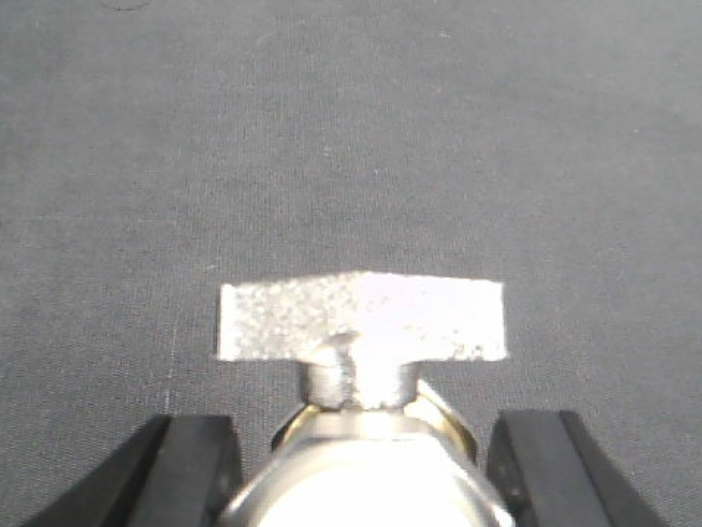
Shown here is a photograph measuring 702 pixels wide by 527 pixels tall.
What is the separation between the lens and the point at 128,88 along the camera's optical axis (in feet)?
1.730

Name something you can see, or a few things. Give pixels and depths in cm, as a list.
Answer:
- flat silver handle (360, 319): 10.2 cm
- metal valve (360, 520): 8.9 cm
- belt (370, 109): 53.4 cm

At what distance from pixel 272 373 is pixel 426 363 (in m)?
0.085

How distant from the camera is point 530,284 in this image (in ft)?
1.437

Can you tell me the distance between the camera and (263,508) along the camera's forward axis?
0.092 metres

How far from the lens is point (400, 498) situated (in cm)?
9.0

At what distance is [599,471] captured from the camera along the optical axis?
95 mm

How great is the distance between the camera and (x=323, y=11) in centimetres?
61.1

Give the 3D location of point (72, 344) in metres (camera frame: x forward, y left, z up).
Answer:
(0.390, 0.149, -0.043)

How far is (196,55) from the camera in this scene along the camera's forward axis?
56.0cm

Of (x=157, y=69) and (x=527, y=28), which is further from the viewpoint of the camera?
(x=527, y=28)

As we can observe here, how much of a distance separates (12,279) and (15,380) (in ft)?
0.218

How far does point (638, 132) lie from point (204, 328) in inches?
13.59

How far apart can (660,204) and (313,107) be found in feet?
0.818

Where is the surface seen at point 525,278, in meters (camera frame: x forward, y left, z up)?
(0.441, -0.106, -0.009)

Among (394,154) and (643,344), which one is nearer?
(643,344)

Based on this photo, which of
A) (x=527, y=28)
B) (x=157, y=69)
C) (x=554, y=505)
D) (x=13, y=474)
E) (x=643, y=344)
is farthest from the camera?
(x=527, y=28)

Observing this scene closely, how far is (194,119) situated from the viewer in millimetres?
511
